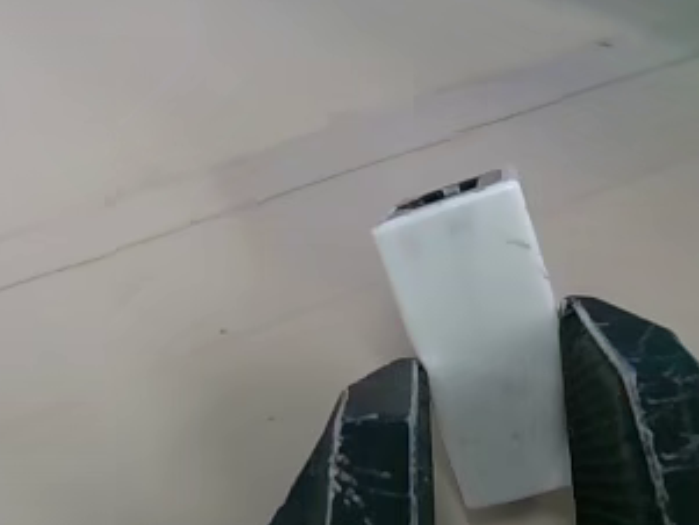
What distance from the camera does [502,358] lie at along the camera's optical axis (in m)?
0.10

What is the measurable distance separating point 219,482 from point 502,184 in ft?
0.17

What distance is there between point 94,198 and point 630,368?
0.14m

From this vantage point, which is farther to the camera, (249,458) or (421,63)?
(421,63)

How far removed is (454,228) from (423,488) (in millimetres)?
33

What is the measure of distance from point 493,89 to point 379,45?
4.2cm

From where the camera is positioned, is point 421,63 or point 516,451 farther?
point 421,63

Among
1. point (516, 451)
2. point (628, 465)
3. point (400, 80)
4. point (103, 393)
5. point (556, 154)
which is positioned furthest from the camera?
point (400, 80)

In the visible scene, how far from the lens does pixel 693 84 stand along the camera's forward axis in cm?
19.6

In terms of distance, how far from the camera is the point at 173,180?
19.1cm

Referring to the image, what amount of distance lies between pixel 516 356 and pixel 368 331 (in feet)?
0.14

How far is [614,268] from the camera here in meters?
0.14

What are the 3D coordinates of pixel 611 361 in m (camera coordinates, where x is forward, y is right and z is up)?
(0.081, 0.023, -0.009)

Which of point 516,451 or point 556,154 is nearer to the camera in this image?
point 516,451

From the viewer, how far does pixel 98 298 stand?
0.517 ft

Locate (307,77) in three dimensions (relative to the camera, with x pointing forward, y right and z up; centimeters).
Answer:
(22.6, -1.0, 4.4)

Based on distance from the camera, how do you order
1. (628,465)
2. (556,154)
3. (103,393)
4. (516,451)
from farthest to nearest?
(556,154)
(103,393)
(516,451)
(628,465)

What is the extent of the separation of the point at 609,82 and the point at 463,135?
0.04 meters

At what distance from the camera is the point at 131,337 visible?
0.15 meters

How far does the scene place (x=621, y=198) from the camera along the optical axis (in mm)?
162

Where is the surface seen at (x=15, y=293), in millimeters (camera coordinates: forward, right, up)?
(162, -57, -6)

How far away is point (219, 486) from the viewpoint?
0.11 meters

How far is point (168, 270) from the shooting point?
0.530ft
